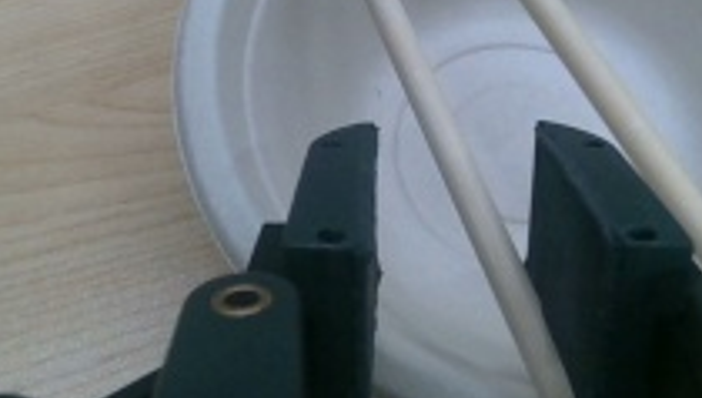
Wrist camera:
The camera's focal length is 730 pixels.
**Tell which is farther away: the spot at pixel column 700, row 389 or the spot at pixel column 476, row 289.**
spot at pixel column 476, row 289

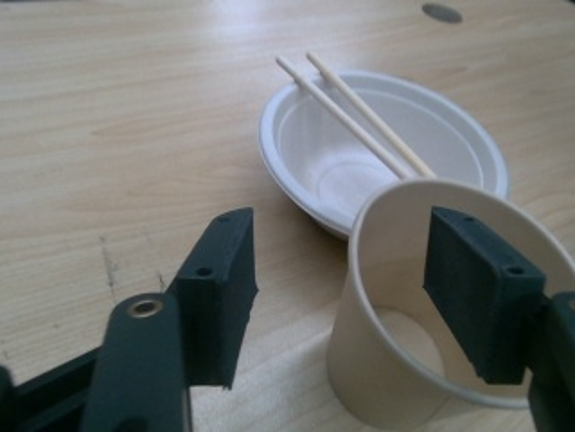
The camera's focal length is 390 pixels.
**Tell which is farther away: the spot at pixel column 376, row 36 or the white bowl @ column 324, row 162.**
spot at pixel column 376, row 36

